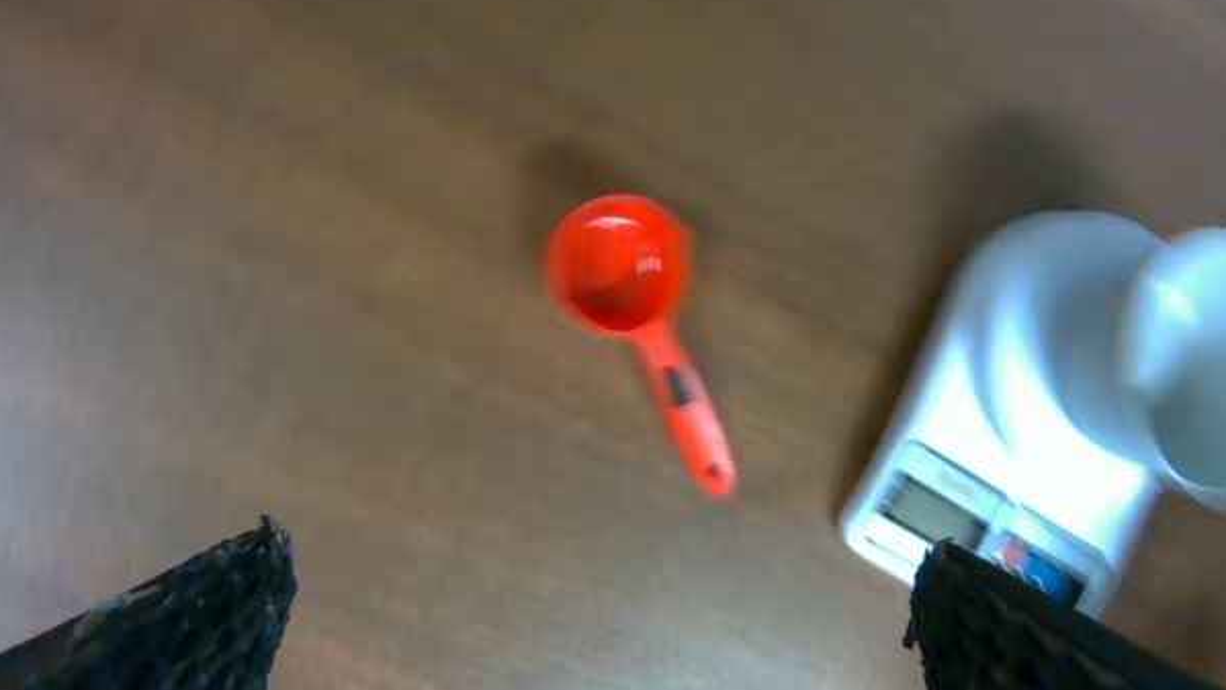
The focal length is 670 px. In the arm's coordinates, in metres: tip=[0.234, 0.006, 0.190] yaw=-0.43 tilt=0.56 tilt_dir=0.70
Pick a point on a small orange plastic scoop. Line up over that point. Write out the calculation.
Small orange plastic scoop: at (617, 252)
Spot straight below the gripper: (492, 435)
Offset right in the picture: about 0.052 m
Offset up in the picture: about 0.082 m
Picture right, in the arm's axes = (cos(yaw), sin(yaw)) = (cos(-0.43), sin(-0.43)) = (0.909, -0.417)
Picture up, in the arm's axes = (-sin(yaw), cos(yaw)) = (0.417, 0.909)
Move = offset right * picture right + offset up * picture up = 0.052 * (0.909, -0.417) + 0.082 * (0.417, 0.909) = (0.081, 0.053) m
New position = tip + move = (0.234, 0.006) + (0.081, 0.053) = (0.315, 0.059) m
Distance to move = sqrt(0.081^2 + 0.053^2) = 0.097 m
Lined up already (within 0.02 m)? 0.097 >= 0.02, so no
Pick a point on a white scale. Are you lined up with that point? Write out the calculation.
White scale: at (989, 478)
Spot straight below the gripper: (492, 435)
Offset right in the picture: about 0.248 m
Offset up in the picture: about -0.024 m
Picture right, in the arm's axes = (cos(yaw), sin(yaw)) = (cos(-0.43), sin(-0.43)) = (0.909, -0.417)
Picture up, in the arm's axes = (-sin(yaw), cos(yaw)) = (0.417, 0.909)
Move = offset right * picture right + offset up * picture up = 0.248 * (0.909, -0.417) + (-0.024) * (0.417, 0.909) = (0.215, -0.125) m
New position = tip + move = (0.234, 0.006) + (0.215, -0.125) = (0.449, -0.119) m
Distance to move = sqrt(0.215^2 + (-0.125)^2) = 0.249 m
Lined up (within 0.02 m)? 0.249 >= 0.02, so no
